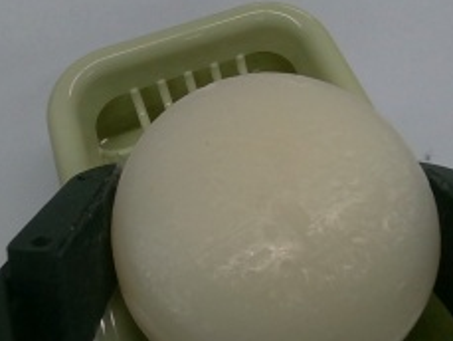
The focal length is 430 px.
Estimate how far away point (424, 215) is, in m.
0.08
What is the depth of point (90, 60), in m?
0.12
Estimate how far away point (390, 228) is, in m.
0.07
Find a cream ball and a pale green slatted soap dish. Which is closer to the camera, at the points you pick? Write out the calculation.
Cream ball: at (275, 230), depth ≈ 7.2 cm
Pale green slatted soap dish: at (127, 82), depth ≈ 12.9 cm
Comparison: 7.2 < 12.9
Answer: cream ball
